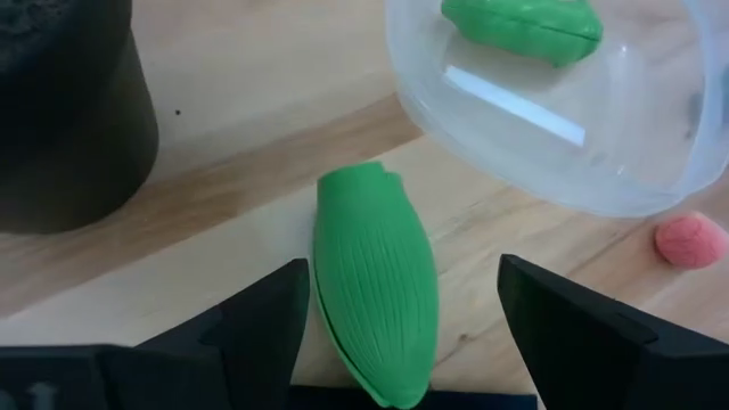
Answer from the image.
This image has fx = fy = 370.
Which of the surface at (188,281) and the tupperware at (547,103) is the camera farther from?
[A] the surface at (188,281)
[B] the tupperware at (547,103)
[B] the tupperware at (547,103)
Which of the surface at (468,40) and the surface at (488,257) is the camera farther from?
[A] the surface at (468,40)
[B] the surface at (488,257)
[A] the surface at (468,40)
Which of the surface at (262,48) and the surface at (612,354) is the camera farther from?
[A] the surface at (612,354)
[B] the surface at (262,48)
[B] the surface at (262,48)
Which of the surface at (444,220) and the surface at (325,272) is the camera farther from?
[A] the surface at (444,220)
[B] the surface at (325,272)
[A] the surface at (444,220)
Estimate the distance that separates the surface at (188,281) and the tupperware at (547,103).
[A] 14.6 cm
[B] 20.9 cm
[B] 20.9 cm
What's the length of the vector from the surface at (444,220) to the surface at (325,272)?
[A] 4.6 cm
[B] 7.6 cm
[B] 7.6 cm
